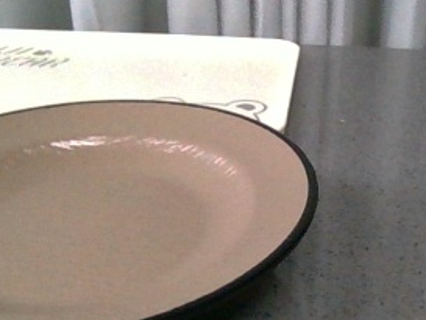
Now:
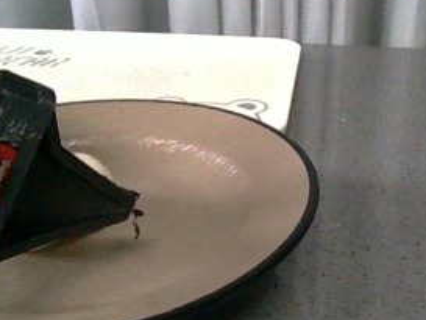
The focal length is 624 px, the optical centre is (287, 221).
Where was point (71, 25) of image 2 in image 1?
[70, 26]
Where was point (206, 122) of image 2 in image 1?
[205, 123]
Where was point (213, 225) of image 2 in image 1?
[212, 225]
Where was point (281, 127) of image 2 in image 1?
[280, 127]
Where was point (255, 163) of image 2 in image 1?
[254, 163]
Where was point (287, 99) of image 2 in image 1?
[286, 99]
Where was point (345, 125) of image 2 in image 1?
[344, 126]
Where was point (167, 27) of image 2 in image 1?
[166, 28]
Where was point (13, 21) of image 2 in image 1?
[12, 21]
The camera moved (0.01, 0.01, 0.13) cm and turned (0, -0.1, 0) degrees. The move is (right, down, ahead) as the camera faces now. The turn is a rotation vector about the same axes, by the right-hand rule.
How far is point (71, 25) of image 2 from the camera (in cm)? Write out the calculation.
Match in image 1: (70, 26)
Lens distortion: small
Without the rotation = (70, 26) rotated by (0, 0.1, 0) degrees = (71, 26)
Disparity in y = 26 - 25 = 1 px, too small to triangulate
Depth: about 76.1 cm
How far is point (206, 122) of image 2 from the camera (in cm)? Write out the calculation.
Match in image 1: (205, 123)
Lens distortion: small
Without the rotation = (205, 123) rotated by (0, 0.1, 0) degrees = (206, 123)
Disparity in y = 123 - 122 = 1 px, too small to triangulate
Depth: about 36.2 cm
